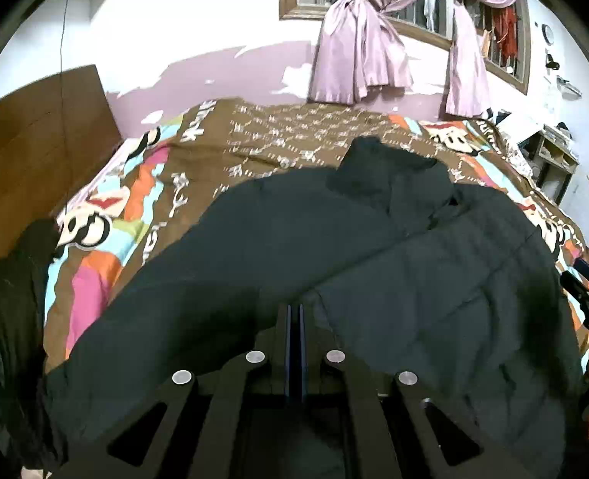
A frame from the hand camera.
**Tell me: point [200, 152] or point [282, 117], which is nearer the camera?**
point [200, 152]

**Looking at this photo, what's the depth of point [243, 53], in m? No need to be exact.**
about 0.71 m

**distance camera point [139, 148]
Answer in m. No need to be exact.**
about 0.63 m

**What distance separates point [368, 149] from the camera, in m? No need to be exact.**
about 0.31 m

